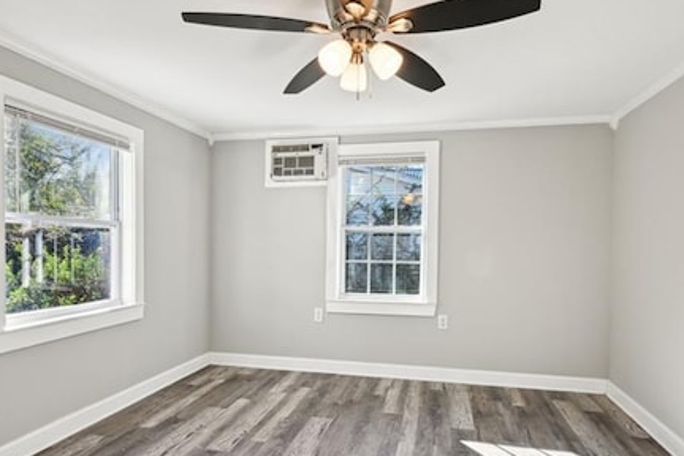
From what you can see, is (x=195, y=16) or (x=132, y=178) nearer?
(x=195, y=16)

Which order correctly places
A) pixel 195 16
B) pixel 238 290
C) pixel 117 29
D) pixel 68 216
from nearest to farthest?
pixel 195 16, pixel 117 29, pixel 68 216, pixel 238 290

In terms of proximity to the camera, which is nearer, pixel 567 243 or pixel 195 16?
pixel 195 16

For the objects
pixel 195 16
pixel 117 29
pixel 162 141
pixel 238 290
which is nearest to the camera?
pixel 195 16

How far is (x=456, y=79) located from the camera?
9.37ft

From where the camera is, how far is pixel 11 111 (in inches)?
96.0

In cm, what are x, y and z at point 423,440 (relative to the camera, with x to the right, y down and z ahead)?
(51, 132, 271)

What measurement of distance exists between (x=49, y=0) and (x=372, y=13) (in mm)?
1470

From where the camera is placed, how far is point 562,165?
369 cm

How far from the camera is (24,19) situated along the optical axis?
2176mm

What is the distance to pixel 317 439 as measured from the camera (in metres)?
2.71

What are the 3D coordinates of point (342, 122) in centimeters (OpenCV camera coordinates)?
(1, -92, 391)

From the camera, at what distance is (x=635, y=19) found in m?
2.08

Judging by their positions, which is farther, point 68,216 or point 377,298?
point 377,298

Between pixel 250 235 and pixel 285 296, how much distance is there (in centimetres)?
69

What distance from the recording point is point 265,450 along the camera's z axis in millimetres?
2551

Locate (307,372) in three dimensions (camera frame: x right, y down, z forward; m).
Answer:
(-0.31, 1.35, 4.09)

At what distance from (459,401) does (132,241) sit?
2.77m

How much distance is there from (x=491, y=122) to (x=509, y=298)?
1509 mm

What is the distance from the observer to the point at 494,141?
3826 millimetres

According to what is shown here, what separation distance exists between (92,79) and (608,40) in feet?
9.98

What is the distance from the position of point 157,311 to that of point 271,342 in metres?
1.13

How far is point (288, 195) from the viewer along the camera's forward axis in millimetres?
4226
